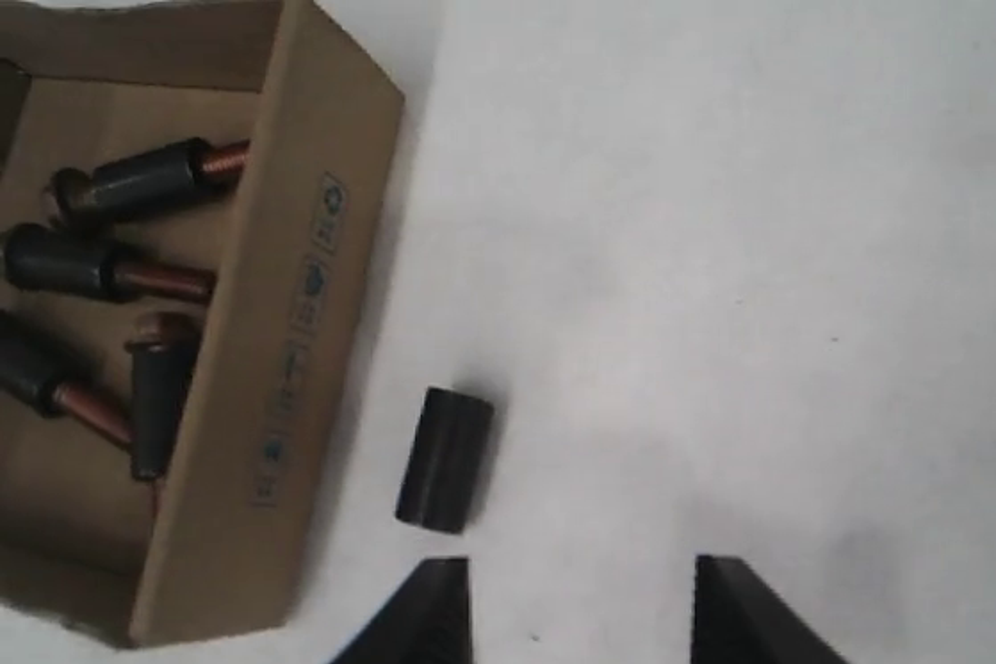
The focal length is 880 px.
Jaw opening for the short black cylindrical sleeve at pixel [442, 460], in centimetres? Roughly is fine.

2

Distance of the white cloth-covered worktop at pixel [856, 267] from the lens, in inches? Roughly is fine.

8

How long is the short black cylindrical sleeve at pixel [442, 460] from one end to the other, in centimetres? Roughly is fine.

3

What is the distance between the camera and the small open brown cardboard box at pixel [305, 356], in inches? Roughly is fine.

9

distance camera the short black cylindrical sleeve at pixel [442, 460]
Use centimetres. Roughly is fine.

21

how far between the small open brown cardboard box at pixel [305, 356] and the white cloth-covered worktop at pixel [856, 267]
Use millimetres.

135

